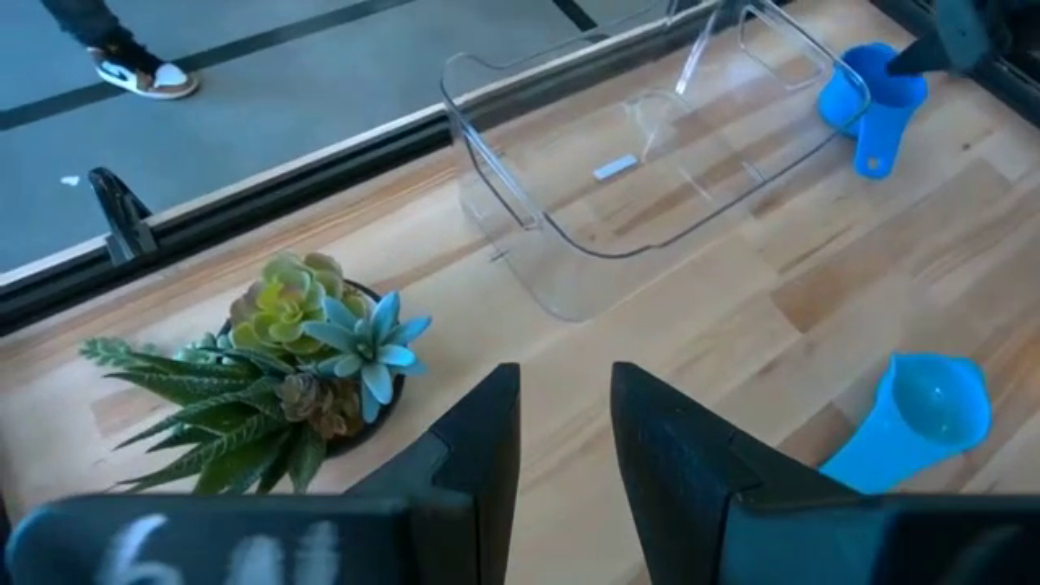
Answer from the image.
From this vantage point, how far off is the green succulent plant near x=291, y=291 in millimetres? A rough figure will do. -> 267 millimetres.
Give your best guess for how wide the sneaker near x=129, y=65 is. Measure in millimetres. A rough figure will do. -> 124 millimetres.
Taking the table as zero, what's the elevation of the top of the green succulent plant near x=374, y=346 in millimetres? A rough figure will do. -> 100 millimetres.
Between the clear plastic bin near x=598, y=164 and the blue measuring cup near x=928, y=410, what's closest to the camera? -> The blue measuring cup.
